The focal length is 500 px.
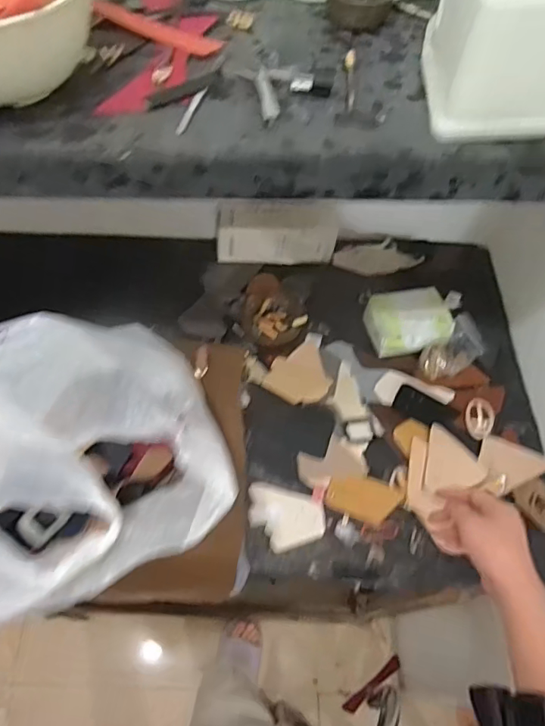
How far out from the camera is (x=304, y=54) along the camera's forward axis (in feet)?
1.998

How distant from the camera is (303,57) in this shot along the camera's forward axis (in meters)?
0.607

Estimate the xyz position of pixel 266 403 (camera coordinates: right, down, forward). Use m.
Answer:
(-0.013, 0.069, 0.809)

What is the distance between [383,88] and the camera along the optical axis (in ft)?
1.894

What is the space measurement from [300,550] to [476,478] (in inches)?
11.21

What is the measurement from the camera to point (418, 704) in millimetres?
1184

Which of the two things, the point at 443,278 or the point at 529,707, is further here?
the point at 443,278

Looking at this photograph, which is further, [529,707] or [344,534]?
[344,534]

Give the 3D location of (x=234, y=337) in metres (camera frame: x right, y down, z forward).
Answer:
(-0.068, -0.040, 0.855)

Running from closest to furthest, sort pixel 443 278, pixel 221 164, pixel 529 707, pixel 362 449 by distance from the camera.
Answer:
pixel 529 707, pixel 221 164, pixel 362 449, pixel 443 278

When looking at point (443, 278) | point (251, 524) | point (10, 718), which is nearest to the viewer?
point (251, 524)

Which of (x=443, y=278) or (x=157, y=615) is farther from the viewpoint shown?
(x=157, y=615)

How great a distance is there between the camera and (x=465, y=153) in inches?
20.91

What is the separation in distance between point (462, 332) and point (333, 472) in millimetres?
324

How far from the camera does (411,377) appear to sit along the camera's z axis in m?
0.854

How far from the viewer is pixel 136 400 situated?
1.599ft

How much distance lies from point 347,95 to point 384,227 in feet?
1.455

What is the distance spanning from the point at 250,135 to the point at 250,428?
413mm

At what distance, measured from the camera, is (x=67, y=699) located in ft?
3.835

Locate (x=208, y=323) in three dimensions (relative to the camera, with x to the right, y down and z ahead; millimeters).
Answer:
(-114, -65, 873)

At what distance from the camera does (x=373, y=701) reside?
1.235 metres

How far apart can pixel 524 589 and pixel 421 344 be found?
44.4 centimetres

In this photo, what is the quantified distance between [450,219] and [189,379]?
66.7 centimetres
